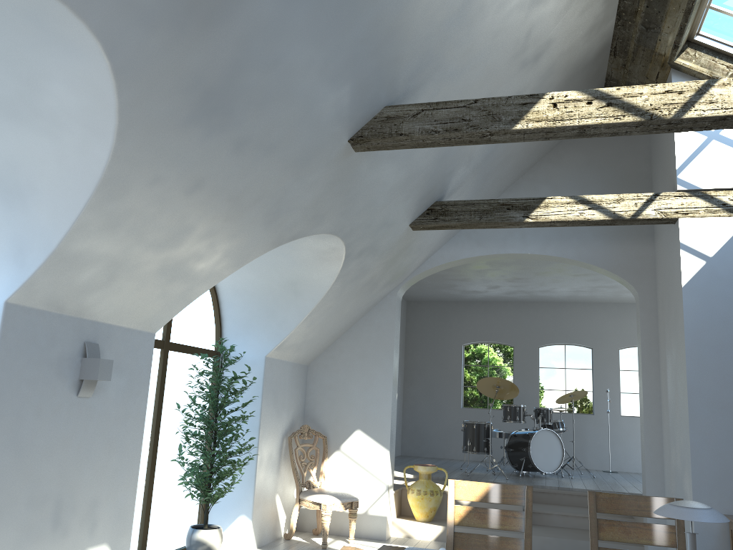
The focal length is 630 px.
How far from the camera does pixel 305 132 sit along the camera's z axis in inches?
151

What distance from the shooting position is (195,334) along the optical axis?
602 centimetres

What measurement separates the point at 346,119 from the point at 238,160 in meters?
0.79

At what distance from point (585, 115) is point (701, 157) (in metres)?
2.28

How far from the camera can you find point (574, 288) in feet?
34.3

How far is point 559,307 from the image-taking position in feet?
38.6

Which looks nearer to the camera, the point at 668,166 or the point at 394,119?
the point at 394,119

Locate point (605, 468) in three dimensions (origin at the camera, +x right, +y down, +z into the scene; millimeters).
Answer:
(4130, 3350, 10983)

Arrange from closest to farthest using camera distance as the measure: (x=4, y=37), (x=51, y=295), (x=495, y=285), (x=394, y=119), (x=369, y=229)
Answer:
1. (x=4, y=37)
2. (x=51, y=295)
3. (x=394, y=119)
4. (x=369, y=229)
5. (x=495, y=285)

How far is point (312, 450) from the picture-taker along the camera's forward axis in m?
7.15

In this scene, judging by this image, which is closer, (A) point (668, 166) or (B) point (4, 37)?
(B) point (4, 37)

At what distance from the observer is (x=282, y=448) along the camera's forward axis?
665 cm

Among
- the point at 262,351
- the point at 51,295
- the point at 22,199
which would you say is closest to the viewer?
the point at 22,199

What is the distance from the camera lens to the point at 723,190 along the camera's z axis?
5.38 meters

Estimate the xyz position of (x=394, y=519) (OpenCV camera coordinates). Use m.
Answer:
(0.31, 2.73, 7.09)

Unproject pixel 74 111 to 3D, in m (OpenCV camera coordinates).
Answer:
(-1.31, -0.73, 2.84)

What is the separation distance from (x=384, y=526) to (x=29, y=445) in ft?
14.1

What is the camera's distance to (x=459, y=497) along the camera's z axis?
3546 mm

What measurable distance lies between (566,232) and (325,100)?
403 centimetres

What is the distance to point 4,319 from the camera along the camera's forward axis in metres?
3.26

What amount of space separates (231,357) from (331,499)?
1727mm

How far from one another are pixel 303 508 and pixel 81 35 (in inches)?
228

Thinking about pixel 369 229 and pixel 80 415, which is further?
pixel 369 229
